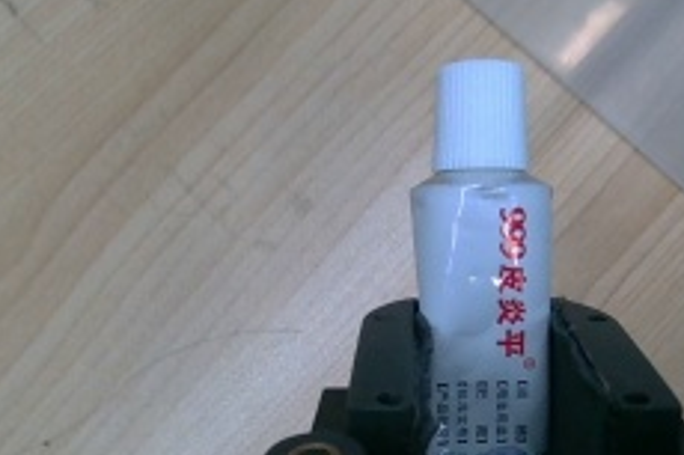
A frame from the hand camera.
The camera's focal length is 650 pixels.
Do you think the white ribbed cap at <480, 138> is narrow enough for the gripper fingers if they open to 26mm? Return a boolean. True
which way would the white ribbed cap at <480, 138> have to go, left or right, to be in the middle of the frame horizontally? Left
